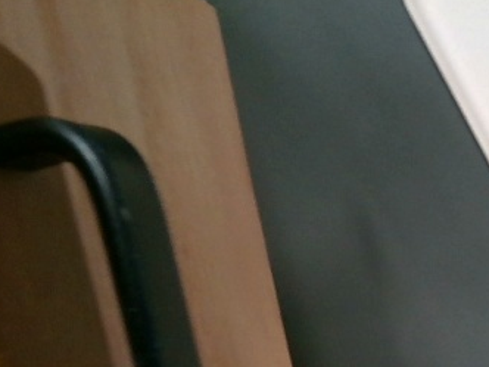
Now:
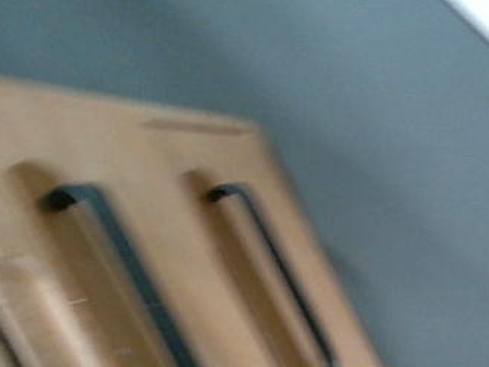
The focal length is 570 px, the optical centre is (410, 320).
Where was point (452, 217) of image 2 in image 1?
[399, 344]
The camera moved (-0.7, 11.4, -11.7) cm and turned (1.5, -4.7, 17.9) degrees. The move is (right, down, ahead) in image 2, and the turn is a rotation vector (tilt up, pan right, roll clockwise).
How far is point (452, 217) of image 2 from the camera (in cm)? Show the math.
Match in image 1: (399, 344)
Lens distortion: small
Corrected for the turn = (399, 344) rotated by (-1.5, 4.7, -17.9) degrees = (455, 354)
Parallax in y = 354 - 217 = 137 px
Pixels from centre = 354 - 320 = 34 px
Depth = (focal length * move down - pixels from centre * move ahead) / parallax = (570 * 11.4 - 34 * (-11.7)) / 137 = (6498 - (-397.8)) / 137 = 6895.8 / 137 = 50.3 cm
